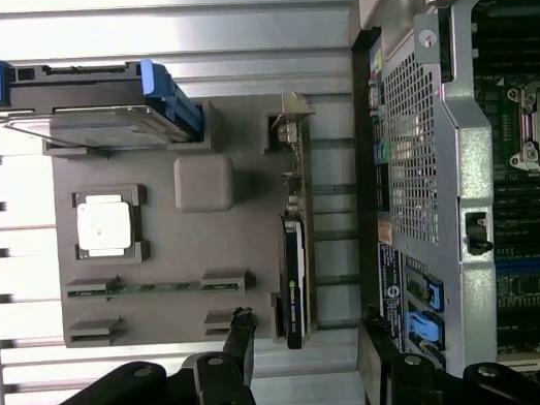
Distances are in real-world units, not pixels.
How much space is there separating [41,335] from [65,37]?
260 millimetres

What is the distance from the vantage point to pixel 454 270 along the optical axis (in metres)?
0.190

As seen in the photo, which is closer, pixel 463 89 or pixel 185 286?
pixel 463 89

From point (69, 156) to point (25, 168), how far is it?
5.8cm

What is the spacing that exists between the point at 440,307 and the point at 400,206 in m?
0.087

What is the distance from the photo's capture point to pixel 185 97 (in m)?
0.258

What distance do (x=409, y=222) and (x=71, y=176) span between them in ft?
0.904

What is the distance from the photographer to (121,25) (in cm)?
35.3

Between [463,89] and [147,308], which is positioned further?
[147,308]

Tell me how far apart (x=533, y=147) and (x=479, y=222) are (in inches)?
7.66

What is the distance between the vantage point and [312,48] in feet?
1.145

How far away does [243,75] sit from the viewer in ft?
1.153

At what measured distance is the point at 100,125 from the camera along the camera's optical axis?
233 millimetres

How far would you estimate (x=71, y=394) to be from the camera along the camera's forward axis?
0.364m

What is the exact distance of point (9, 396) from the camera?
367 mm

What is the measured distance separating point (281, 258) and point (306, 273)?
0.022 m

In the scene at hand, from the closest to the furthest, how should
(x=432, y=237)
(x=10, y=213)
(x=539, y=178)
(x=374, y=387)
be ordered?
(x=374, y=387), (x=432, y=237), (x=539, y=178), (x=10, y=213)

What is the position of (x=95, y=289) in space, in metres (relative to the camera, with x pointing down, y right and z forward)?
(0.070, -0.140, 0.331)

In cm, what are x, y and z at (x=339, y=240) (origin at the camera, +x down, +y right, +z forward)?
(3.3, 6.1, 35.5)

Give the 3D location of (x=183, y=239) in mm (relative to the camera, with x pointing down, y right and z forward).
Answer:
(31, -74, 352)

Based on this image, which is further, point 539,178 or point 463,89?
point 539,178

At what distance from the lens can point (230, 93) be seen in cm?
35.3

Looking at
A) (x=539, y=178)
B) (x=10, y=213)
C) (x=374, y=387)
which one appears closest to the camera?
(x=374, y=387)
